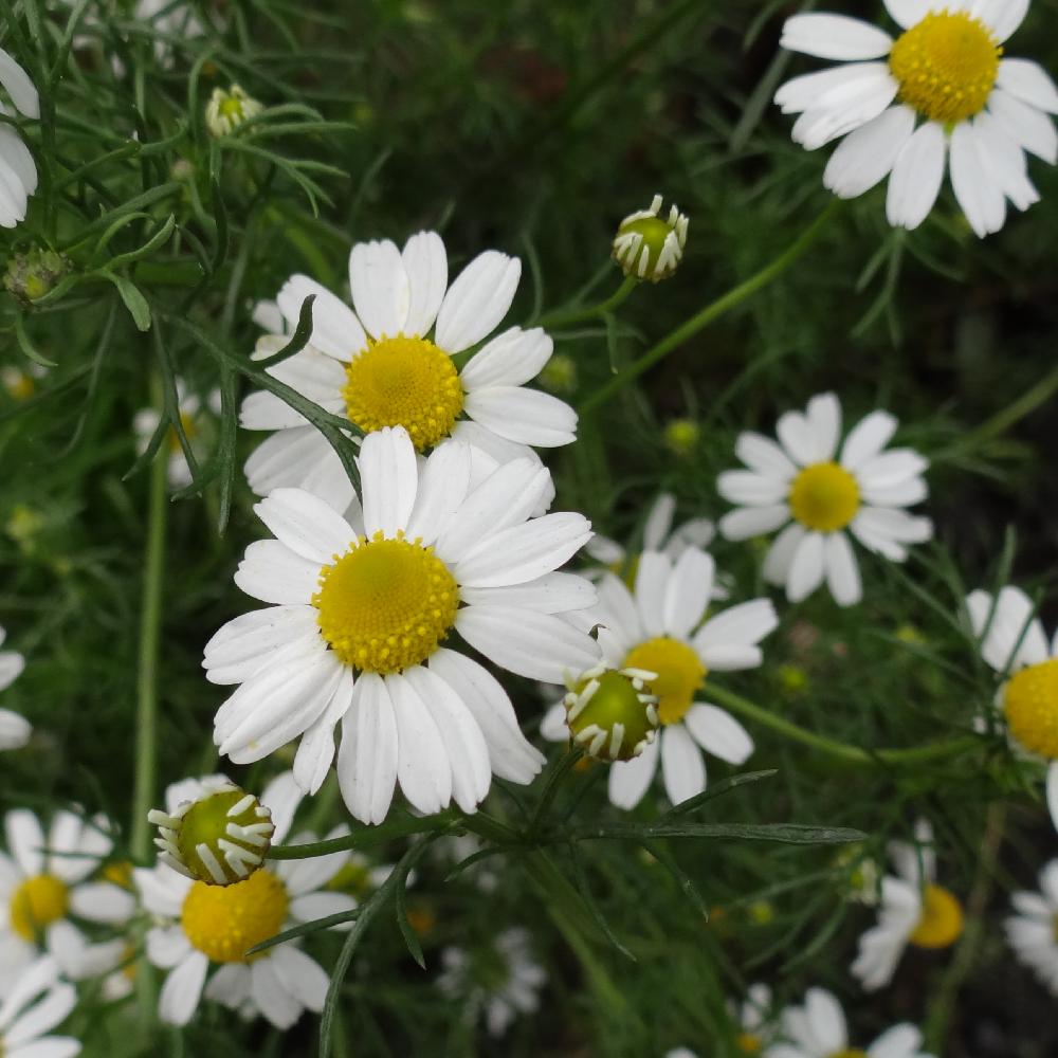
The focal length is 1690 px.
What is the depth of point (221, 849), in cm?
14.8
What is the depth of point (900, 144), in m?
0.19
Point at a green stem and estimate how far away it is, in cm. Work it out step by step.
Position in the image: (150, 646)
Edge pixels: (142, 862), (159, 380)
Size in pixels = √((159 − 142)² + (862 − 380)²) = 482 px
Physical size ≈ 6.6 cm
Distance = focal length × physical size / size in pixels = 1690 × 6.6 / 482 = 23.1 cm
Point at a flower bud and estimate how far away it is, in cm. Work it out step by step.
Position in the image: (215, 835)
Edge pixels: (154, 842), (274, 827)
Size in pixels = √((274 − 154)² + (842 − 827)²) = 121 px
Physical size ≈ 1.1 cm
Distance = focal length × physical size / size in pixels = 1690 × 1.1 / 121 = 15.4 cm
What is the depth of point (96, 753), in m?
0.28
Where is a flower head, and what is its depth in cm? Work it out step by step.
Position in the image: (826, 497)
Edge pixels: (721, 521), (926, 489)
Size in pixels = √((926 − 721)² + (521 − 489)²) = 207 px
Physical size ≈ 2.8 cm
Distance = focal length × physical size / size in pixels = 1690 × 2.8 / 207 = 22.9 cm
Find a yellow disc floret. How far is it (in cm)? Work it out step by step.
Position in the image: (386, 604)
Edge pixels: (322, 632), (452, 576)
Size in pixels = √((452 − 322)² + (632 − 576)²) = 142 px
Physical size ≈ 1.3 cm
Distance = focal length × physical size / size in pixels = 1690 × 1.3 / 142 = 15.5 cm
